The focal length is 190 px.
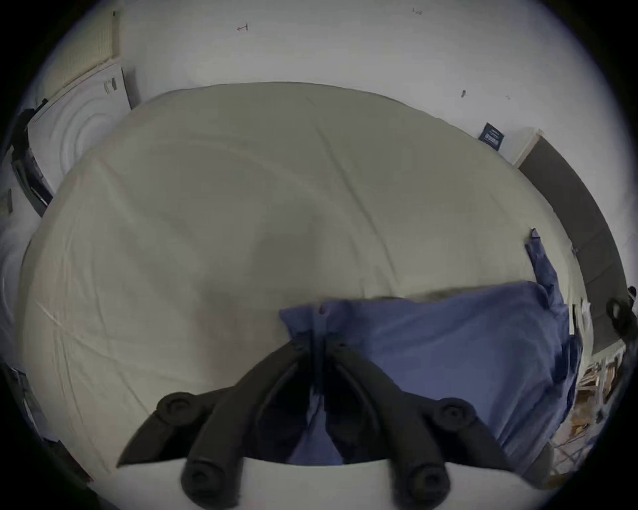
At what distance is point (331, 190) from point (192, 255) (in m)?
0.14

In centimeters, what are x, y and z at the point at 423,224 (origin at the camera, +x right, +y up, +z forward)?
(10.8, 3.2, 17.5)

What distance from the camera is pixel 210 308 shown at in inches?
4.41

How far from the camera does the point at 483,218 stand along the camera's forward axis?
0.21m

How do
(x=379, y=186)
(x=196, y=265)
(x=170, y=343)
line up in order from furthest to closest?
(x=379, y=186) → (x=196, y=265) → (x=170, y=343)

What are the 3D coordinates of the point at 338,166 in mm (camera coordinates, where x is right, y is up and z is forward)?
(22, 103, 201)

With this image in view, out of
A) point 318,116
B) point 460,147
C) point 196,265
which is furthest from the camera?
point 460,147

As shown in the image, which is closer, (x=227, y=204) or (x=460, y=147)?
(x=227, y=204)

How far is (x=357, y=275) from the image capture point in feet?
0.45

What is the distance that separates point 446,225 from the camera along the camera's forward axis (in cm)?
18.4

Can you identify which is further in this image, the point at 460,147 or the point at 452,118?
the point at 452,118

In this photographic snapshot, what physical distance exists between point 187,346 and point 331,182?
0.19m

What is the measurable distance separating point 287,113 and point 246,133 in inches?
4.47

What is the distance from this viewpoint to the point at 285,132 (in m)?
0.23

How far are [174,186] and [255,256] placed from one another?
0.14m

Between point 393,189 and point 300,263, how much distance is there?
0.14m

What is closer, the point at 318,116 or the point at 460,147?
the point at 318,116

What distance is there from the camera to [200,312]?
0.360 ft

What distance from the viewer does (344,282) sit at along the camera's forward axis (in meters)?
0.13

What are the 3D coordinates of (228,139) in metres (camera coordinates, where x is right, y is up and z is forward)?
(-0.125, 0.160, 0.209)

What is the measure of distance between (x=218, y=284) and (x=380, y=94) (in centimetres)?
91.2

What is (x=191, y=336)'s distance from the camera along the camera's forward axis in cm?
10.1

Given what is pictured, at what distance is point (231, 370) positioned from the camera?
9.7 cm
